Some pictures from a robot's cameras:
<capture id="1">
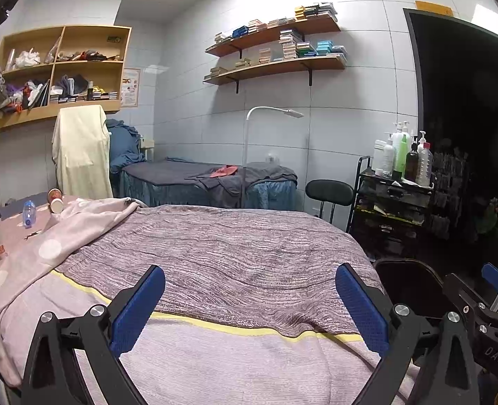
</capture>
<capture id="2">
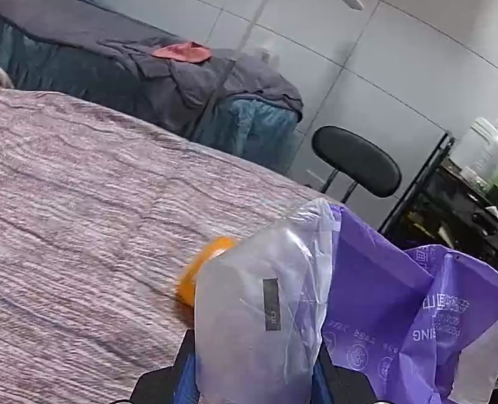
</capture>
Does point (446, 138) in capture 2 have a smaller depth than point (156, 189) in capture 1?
Yes.

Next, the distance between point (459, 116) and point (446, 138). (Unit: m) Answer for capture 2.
0.10 m.

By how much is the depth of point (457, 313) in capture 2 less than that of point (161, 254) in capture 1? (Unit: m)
0.29 m.

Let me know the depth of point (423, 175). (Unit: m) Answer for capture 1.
0.64 m.

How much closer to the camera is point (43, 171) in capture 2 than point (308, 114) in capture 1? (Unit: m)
0.98 m.

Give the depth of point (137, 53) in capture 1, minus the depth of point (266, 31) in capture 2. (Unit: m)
0.78 m.

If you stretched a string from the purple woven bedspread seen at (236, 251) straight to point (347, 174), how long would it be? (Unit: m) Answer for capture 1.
1.10 m.

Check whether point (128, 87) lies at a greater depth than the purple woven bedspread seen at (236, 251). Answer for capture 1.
Yes.

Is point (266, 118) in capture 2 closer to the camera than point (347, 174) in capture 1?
Yes.

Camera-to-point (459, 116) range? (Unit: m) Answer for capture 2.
1.15 m.

